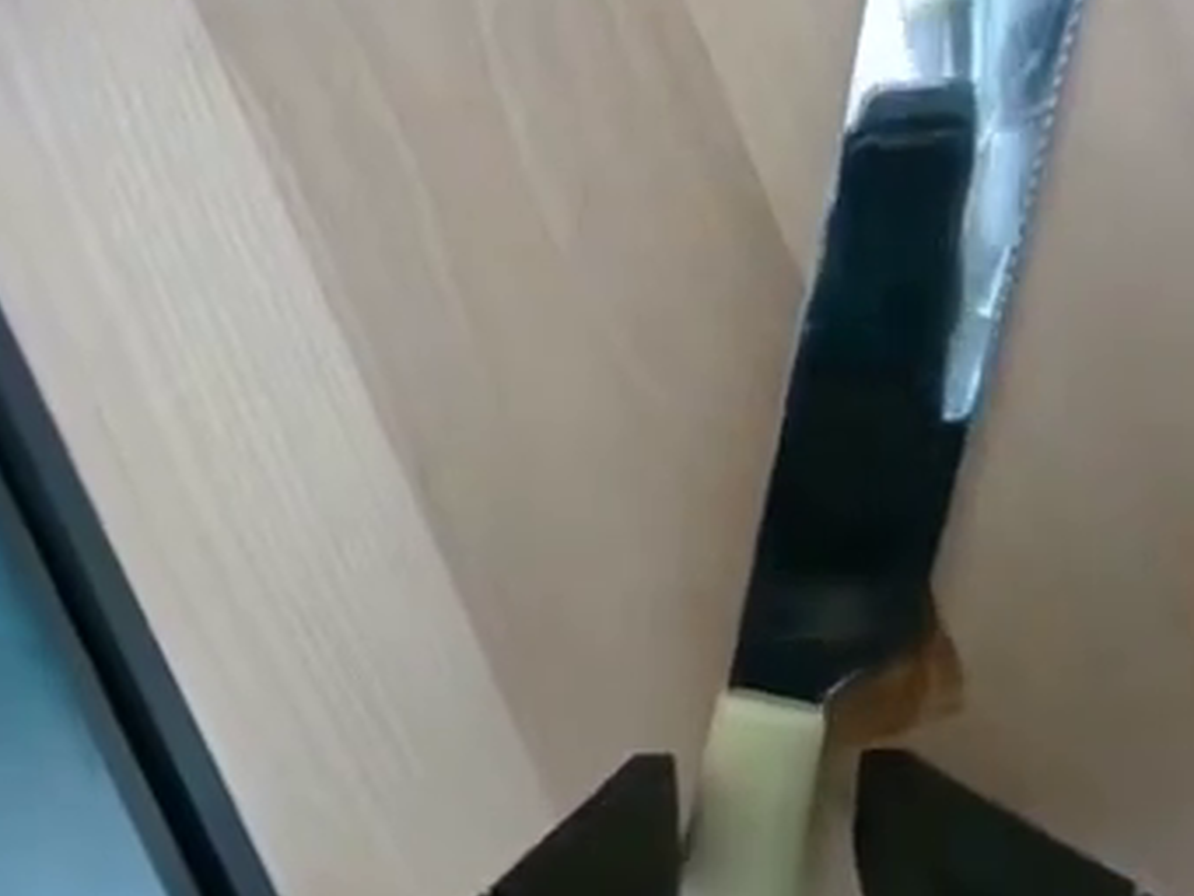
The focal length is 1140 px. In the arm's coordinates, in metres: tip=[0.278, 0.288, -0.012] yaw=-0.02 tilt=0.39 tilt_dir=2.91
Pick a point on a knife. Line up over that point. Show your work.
Knife: at (940, 71)
Where the gripper would land: (773, 790)
Gap right in the picture: about 0.014 m
Gap up in the picture: about 0.061 m
Picture right, in the arm's axes = (cos(yaw), sin(yaw)) = (cos(-0.02), sin(-0.02)) = (1.000, -0.020)
Picture up, in the arm's axes = (-sin(yaw), cos(yaw)) = (0.020, 1.000)
Move = gap right * picture right + gap up * picture up = 0.014 * (1.000, -0.020) + 0.061 * (0.020, 1.000) = (0.015, 0.061) m
Goal = tip + move = (0.278, 0.288) + (0.015, 0.061) = (0.293, 0.349) m
Length of the move = sqrt(0.015^2 + 0.061^2) = 0.063 m
Already lined up (within 0.02 m)? 0.063 >= 0.02, so no
